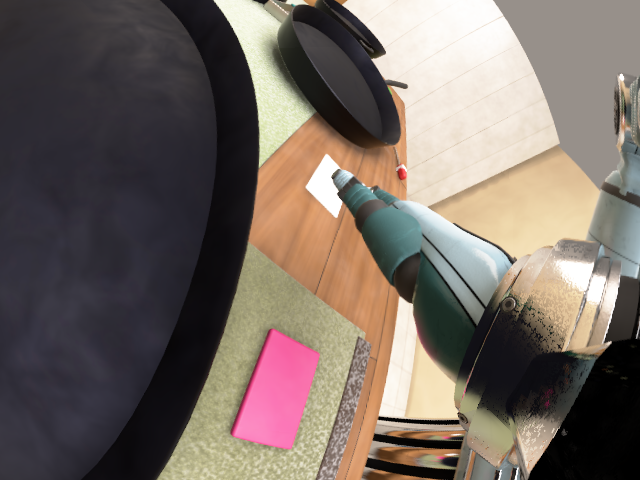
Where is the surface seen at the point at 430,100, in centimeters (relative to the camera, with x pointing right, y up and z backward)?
(106.0, 133.9, -193.2)

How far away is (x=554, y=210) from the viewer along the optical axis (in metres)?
1.436

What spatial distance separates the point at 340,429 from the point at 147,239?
0.254m

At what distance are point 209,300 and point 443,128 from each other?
2614 millimetres

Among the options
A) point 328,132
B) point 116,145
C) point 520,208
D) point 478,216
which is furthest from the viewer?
point 478,216

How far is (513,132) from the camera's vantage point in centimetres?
179.2

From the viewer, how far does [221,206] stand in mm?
184

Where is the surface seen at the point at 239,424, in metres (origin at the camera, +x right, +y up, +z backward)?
(-0.061, -0.139, -0.142)

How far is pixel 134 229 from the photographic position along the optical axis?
138 millimetres

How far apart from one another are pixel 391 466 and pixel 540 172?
284.0 centimetres

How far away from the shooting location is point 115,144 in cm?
13.3

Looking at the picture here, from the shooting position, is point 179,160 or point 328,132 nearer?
point 179,160

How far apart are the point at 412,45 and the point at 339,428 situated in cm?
252.5

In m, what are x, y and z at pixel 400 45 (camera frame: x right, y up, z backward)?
(0.724, 1.749, -1.642)

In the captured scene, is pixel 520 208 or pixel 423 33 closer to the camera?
pixel 423 33

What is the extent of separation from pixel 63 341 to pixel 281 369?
6.63 inches

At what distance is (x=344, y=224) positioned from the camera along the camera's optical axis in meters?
0.344

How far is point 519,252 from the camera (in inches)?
61.21

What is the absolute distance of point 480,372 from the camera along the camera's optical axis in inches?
1.51

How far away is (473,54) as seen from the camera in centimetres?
145.0

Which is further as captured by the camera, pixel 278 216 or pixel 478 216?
pixel 478 216

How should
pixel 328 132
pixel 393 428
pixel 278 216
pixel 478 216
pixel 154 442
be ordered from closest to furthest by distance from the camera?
pixel 154 442 < pixel 278 216 < pixel 393 428 < pixel 328 132 < pixel 478 216

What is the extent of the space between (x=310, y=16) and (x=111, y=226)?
24.61 inches
